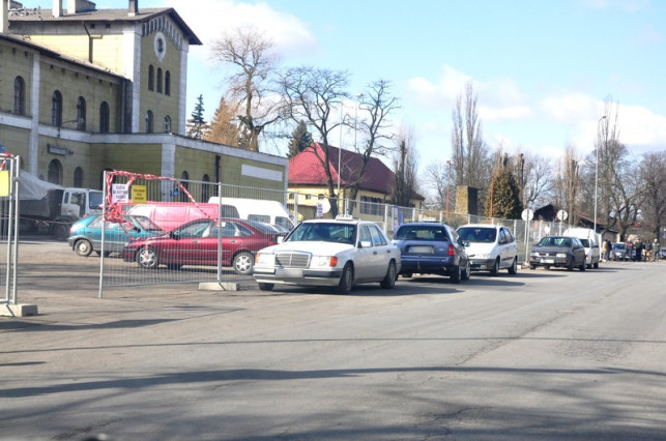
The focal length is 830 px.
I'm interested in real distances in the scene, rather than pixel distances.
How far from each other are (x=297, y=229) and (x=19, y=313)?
7.58 metres

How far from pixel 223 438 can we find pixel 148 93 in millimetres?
52474

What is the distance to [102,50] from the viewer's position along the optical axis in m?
54.3

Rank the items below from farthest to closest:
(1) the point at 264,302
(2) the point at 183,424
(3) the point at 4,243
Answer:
(1) the point at 264,302 > (3) the point at 4,243 > (2) the point at 183,424

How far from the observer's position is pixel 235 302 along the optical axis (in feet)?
50.1

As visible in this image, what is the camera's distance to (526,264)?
40.8 m

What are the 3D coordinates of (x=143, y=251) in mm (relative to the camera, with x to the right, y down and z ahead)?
(-3962, 639, 17344)

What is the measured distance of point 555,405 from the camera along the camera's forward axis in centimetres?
695

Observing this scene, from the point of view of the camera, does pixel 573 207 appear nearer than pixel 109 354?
No

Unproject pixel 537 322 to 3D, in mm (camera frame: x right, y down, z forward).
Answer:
(3287, 1643, 13367)

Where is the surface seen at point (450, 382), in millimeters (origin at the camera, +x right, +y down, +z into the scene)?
(1104, 1528, 7824)

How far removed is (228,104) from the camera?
71812 millimetres

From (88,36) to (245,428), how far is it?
174 ft

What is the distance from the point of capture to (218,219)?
18.5 metres

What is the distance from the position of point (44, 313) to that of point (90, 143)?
38.4 metres

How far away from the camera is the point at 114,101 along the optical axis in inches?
2100

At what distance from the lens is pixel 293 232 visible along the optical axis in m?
18.4

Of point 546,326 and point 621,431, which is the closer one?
point 621,431

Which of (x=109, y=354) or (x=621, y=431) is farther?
(x=109, y=354)

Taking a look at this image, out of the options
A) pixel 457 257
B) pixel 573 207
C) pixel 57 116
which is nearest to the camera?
pixel 457 257

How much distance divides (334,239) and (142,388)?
1110cm

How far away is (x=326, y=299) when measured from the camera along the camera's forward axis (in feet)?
53.8

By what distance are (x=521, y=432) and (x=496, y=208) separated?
61.4 metres
